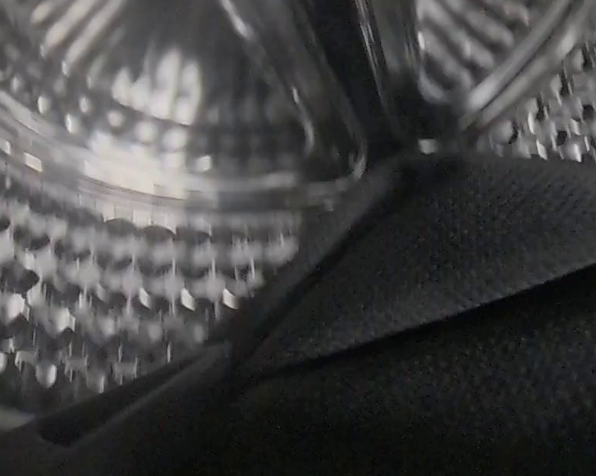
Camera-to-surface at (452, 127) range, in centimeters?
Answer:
about 27.6 centimeters
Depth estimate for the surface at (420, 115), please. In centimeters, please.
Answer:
about 26.8 centimeters
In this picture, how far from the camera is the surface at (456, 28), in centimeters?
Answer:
about 21.8 centimeters
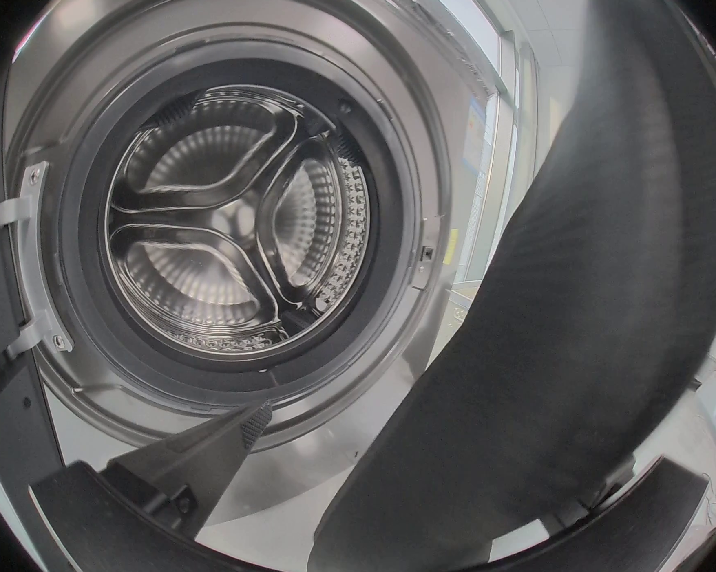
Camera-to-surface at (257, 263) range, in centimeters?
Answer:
about 42.0 centimeters
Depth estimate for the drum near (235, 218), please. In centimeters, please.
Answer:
about 36.6 centimeters
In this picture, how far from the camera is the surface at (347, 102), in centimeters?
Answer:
about 15.2 centimeters
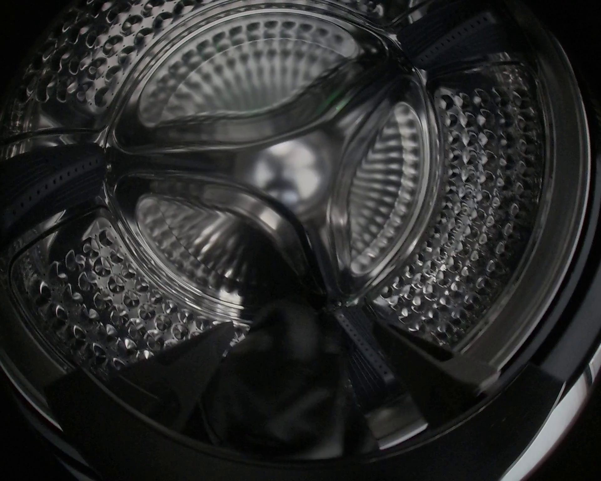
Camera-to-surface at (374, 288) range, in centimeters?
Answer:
about 27.4 centimeters
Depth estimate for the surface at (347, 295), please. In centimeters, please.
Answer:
about 27.3 centimeters
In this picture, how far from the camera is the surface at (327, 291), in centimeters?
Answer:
about 25.0 centimeters
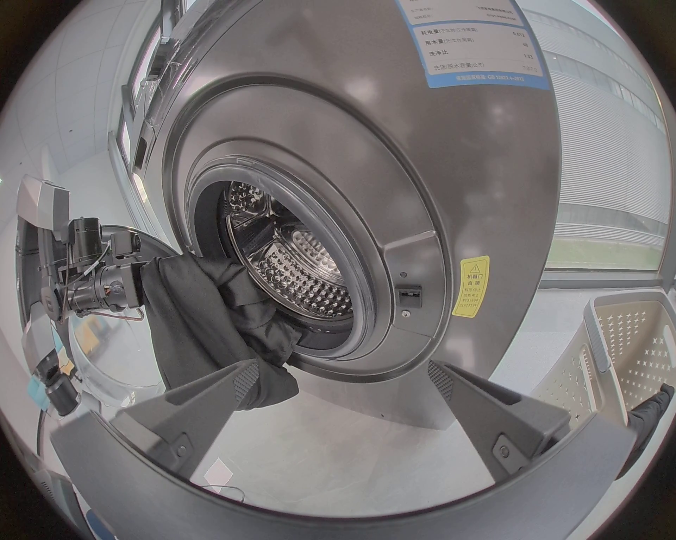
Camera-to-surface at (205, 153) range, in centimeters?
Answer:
about 14.8 centimeters
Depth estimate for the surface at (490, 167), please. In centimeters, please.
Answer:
about 6.9 centimeters
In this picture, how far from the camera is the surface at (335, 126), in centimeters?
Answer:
about 9.2 centimeters
